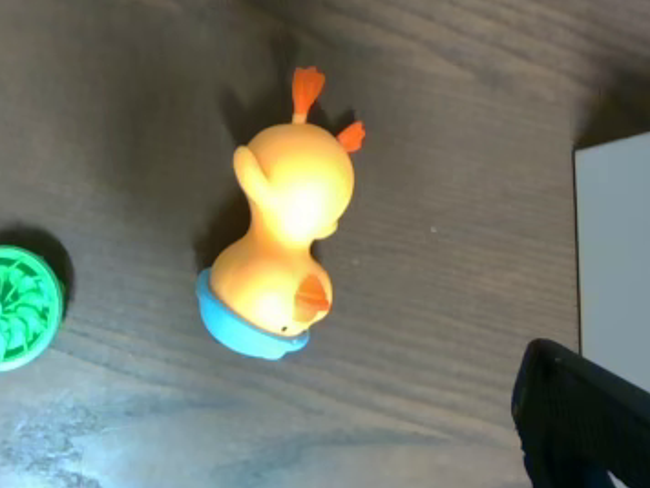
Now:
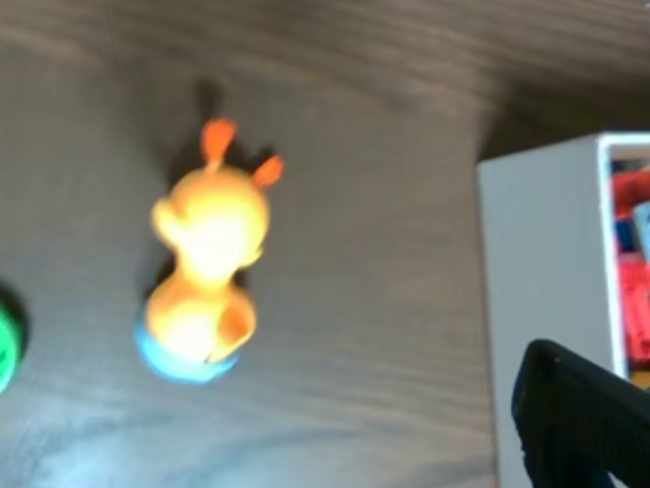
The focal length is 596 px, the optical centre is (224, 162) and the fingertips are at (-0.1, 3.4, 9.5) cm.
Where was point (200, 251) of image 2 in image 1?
[282, 211]
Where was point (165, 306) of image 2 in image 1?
[236, 268]
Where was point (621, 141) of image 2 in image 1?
out of view
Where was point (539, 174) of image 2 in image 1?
out of view
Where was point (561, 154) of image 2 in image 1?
out of view
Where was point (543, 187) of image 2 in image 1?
out of view
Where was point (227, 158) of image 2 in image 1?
[310, 115]
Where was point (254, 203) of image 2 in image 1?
[342, 167]
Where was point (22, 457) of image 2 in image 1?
[52, 434]
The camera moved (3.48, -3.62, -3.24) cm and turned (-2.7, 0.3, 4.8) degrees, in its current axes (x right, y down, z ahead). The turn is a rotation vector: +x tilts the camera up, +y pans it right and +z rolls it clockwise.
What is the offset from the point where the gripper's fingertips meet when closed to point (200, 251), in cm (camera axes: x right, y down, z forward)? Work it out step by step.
Match in image 1: (282, 211)
Lens distortion: small
Corrected for the turn = (282, 211) rotated by (2.7, -0.3, -4.8) degrees = (281, 178)
Shift in x = 281 − 200 = 81 px
Pixels from centre = 281 − 224 = 57 px
Depth = (focal length × move right − pixels from centre × move ahead) ÷ shift = (596 × 3.48 − 57 × (-3.24)) ÷ 81 = (2074.08 − (-184.68)) ÷ 81 = 2258.76 ÷ 81 = 27.9 cm
Right of the camera = (x − centre x) × depth ÷ focal length = (200 − 224) × 27.9 ÷ 596 = -1.1 cm
Down from the camera = (y − centre y) × depth ÷ focal length = (251 − 162) × 27.9 ÷ 596 = 4.2 cm
Offset = (right, down, depth) − fingertips = (-1.1, 4.2, 27.9) − (-0.1, 3.4, 9.5) = (-1.0, 0.8, 18.4) cm
Between the fingers? no
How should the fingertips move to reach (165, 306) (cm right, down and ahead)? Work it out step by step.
Match in image 1: (236, 268)
Lens distortion: small
Corrected for the turn = (236, 268) rotated by (2.7, -0.3, -4.8) degrees = (240, 238)
Shift in x = 240 − 165 = 75 px
Pixels from centre = 240 − 224 = 16 px
Depth = (focal length × move right − pixels from centre × move ahead) ÷ shift = (596 × 3.48 − 16 × (-3.24)) ÷ 75 = (2074.08 − (-51.84)) ÷ 75 = 2125.92 ÷ 75 = 28.3 cm
Right of the camera = (x − centre x) × depth ÷ focal length = (165 − 224) × 28.3 ÷ 596 = -2.8 cm
Down from the camera = (y − centre y) × depth ÷ focal length = (306 − 162) × 28.3 ÷ 596 = 6.8 cm
Offset = (right, down, depth) − fingertips = (-2.8, 6.8, 28.3) − (-0.1, 3.4, 9.5) = (-2.7, 3.4, 18.8) cm
Between the fingers? no
